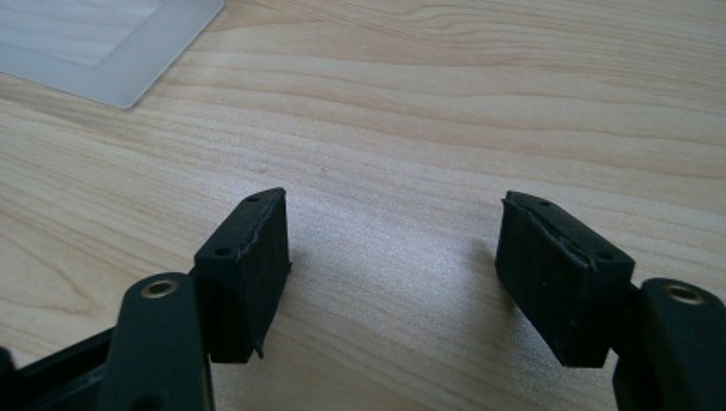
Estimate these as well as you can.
the box at (103, 43) range from camera: 15 cm
farther from viewpoint pixel (511, 74) vs pixel (95, 269): pixel (511, 74)
pixel (646, 62) depth from viewpoint: 15 cm
